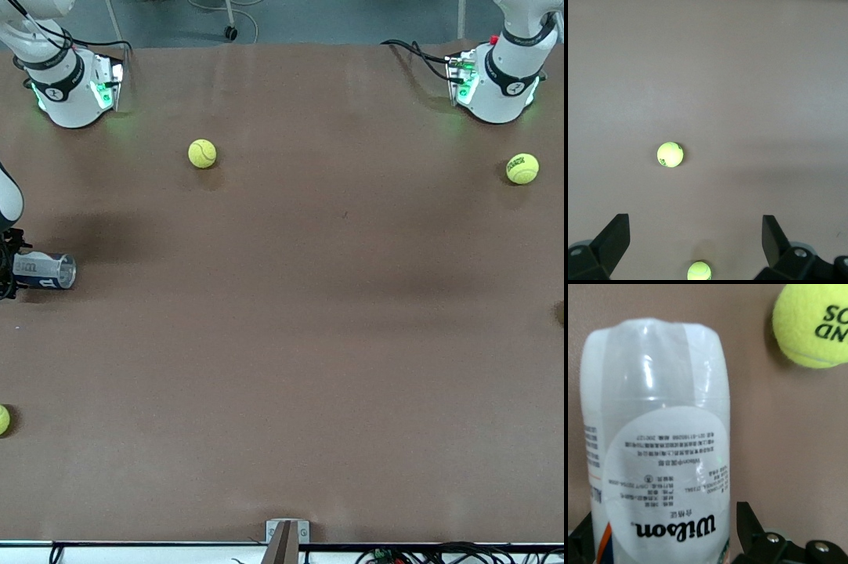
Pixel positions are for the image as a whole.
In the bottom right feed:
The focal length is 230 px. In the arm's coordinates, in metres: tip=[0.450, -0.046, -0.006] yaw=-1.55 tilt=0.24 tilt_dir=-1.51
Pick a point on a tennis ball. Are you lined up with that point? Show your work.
Tennis ball: at (823, 321)
Spot straight below the gripper: (671, 504)
Offset right in the picture ≈ 0.081 m
Offset up in the picture ≈ 0.120 m
Picture right, in the arm's axes = (cos(yaw), sin(yaw)) = (cos(-1.55), sin(-1.55)) = (0.021, -1.000)
Picture up, in the arm's axes = (-sin(yaw), cos(yaw)) = (1.000, 0.021)
Move = offset right × picture right + offset up × picture up = 0.081 × (0.021, -1.000) + 0.120 × (1.000, 0.021) = (0.122, -0.078) m
New position = tip + move = (0.450, -0.046) + (0.122, -0.078) = (0.572, -0.124) m
Length of the move = √(0.122² + (-0.078)²) = 0.145 m
Lined up (within 0.02 m)? 0.145 ≥ 0.02, so no
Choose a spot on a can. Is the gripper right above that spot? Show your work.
Can: at (657, 453)
Spot straight below the gripper: (671, 504)
Offset right in the picture ≈ -0.017 m
Offset up in the picture ≈ 0.055 m
Picture right, in the arm's axes = (cos(yaw), sin(yaw)) = (cos(-1.55), sin(-1.55)) = (0.021, -1.000)
Picture up, in the arm's axes = (-sin(yaw), cos(yaw)) = (1.000, 0.021)
Move = offset right × picture right + offset up × picture up = -0.017 × (0.021, -1.000) + 0.055 × (1.000, 0.021) = (0.055, 0.018) m
New position = tip + move = (0.450, -0.046) + (0.055, 0.018) = (0.505, -0.028) m
Length of the move = √(0.055² + 0.018²) = 0.058 m
Lined up (within 0.02 m)? 0.058 ≥ 0.02, so no
